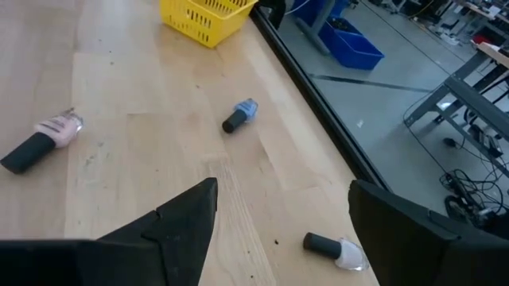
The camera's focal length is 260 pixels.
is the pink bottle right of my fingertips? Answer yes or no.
No
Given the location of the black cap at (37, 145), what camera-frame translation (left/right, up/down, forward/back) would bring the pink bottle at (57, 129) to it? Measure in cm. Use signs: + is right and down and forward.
-0.7, +1.3, -1.1
